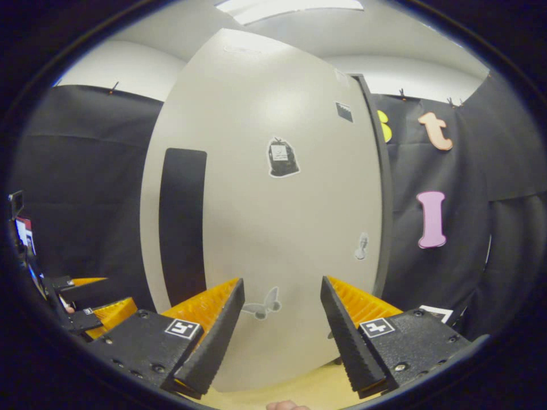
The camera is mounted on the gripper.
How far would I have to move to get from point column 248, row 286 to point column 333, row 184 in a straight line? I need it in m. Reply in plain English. The actual distance between point column 248, row 286 and point column 333, row 184 is close to 0.170 metres.
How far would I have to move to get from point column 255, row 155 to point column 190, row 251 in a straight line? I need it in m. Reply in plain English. The actual distance between point column 255, row 155 and point column 190, row 251 is close to 0.112 metres.
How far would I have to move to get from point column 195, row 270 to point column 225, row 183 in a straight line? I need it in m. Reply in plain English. The actual distance between point column 195, row 270 and point column 225, row 183 is close to 0.085 metres.
